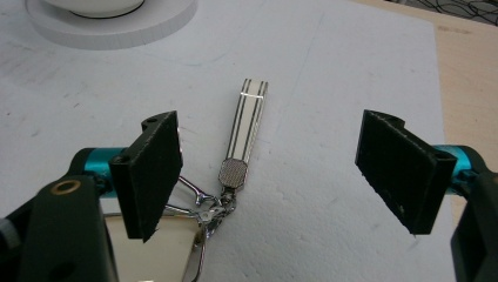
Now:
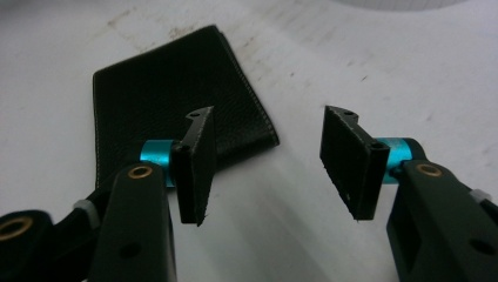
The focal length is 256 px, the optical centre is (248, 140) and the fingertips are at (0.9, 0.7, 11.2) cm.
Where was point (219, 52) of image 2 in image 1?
out of view
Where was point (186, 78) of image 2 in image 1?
out of view
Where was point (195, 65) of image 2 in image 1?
out of view
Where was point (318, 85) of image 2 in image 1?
[33, 118]
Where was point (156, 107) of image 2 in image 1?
out of view
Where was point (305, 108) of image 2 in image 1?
[16, 140]
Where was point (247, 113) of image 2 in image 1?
out of view
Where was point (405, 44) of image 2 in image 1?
[114, 73]
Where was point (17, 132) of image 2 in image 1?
out of view
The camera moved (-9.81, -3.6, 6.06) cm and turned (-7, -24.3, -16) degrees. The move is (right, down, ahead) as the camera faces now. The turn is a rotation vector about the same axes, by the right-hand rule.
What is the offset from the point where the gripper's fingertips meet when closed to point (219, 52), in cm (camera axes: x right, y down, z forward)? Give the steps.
Same point in image 1: out of view, so can't triangulate
Depth ~ 18.0 cm
Right of the camera = (x - centre x) * depth / focal length = (219 - 248) * 18.0 / 256 = -2.0 cm
Down from the camera = (y - centre y) * depth / focal length = (52 - 140) * 18.0 / 256 = -6.2 cm
From the fingertips = (right, down, depth) - fingertips = (-2.0, -6.2, 18.0) - (0.9, 0.7, 11.2) = (-2.9, -6.9, 6.8) cm
If I closed now, would that point be between the fingertips? no
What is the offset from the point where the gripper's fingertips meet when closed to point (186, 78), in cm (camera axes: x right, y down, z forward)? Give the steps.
Same point in image 1: out of view, so can't triangulate
Depth ~ 17.1 cm
Right of the camera = (x - centre x) * depth / focal length = (186 - 248) * 17.1 / 256 = -4.1 cm
Down from the camera = (y - centre y) * depth / focal length = (78 - 140) * 17.1 / 256 = -4.1 cm
From the fingertips = (right, down, depth) - fingertips = (-4.1, -4.1, 17.1) - (0.9, 0.7, 11.2) = (-5.0, -4.8, 5.9) cm
If I closed now, would that point be between the fingertips? no
